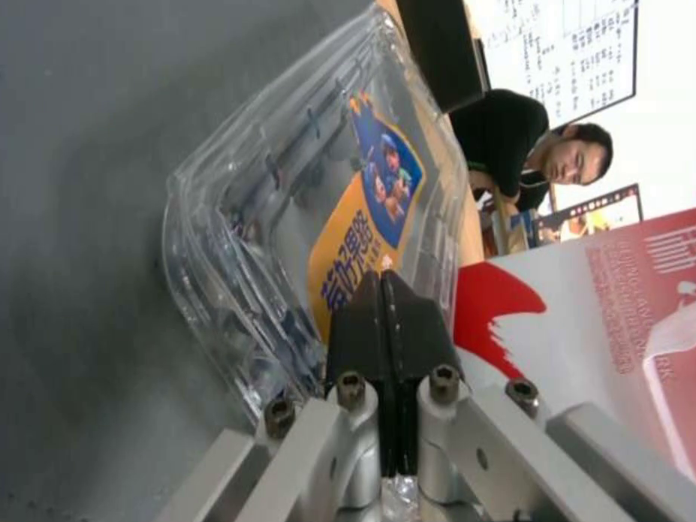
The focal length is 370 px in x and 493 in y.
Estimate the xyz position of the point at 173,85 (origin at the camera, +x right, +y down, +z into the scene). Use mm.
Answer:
(-57, -43, 121)

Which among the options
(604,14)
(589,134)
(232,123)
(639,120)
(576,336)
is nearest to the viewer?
(232,123)

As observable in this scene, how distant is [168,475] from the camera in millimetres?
93

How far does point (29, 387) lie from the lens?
2.85 inches

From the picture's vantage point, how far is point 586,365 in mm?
296

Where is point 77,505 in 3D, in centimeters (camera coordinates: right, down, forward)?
(-5.6, 3.8, 7.5)

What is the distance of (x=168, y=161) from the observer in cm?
11.4

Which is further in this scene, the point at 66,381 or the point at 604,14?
the point at 604,14

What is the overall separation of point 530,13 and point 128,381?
264.1cm

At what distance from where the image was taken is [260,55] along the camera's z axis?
0.172m

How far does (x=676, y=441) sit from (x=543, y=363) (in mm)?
91

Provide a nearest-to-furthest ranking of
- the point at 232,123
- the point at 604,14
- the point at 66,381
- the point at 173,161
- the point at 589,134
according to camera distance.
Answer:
the point at 66,381
the point at 173,161
the point at 232,123
the point at 589,134
the point at 604,14

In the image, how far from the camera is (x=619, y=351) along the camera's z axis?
288 mm

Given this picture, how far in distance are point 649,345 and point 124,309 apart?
339 mm

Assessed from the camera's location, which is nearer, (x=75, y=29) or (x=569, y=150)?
(x=75, y=29)

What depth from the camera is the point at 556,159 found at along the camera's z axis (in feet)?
5.187

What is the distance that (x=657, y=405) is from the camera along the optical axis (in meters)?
0.257

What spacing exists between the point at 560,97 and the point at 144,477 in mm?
2966

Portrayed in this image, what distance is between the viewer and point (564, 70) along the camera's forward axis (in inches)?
93.78

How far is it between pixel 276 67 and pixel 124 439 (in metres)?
0.145

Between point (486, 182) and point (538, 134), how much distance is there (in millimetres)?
280

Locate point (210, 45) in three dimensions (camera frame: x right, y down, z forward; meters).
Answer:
(-0.053, -0.062, 0.141)

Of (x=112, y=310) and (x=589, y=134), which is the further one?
(x=589, y=134)
